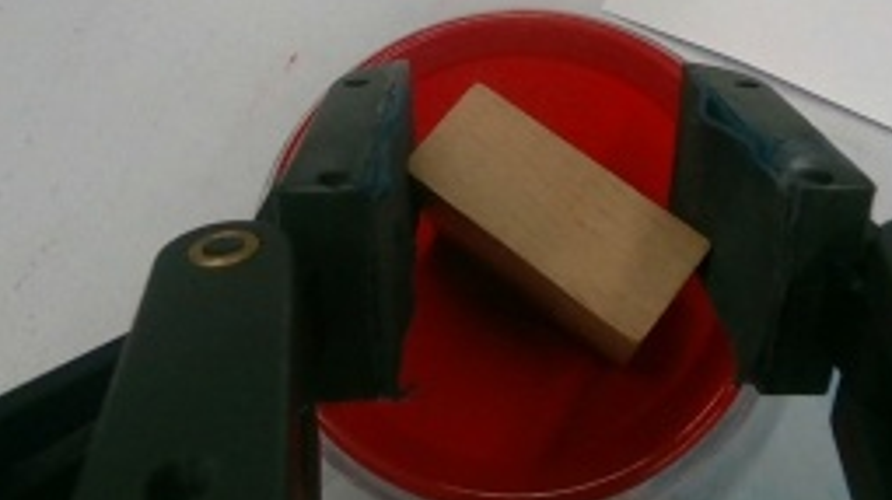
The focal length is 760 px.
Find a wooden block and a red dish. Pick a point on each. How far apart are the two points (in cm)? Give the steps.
Wooden block: pixel (540, 211), depth: about 8.8 cm
Red dish: pixel (529, 431), depth: about 10.1 cm
Offset across the image: about 3.0 cm
Depth offset = 10.1 - 8.8 = 1.3 cm
Total distance = sqrt(offset across the image^2 + depth offset^2) = sqrt(3.0^2 + 1.3^2) = 3.3 cm
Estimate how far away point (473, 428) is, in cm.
10.1
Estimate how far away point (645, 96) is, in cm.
12.0
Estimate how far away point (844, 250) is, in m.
0.074
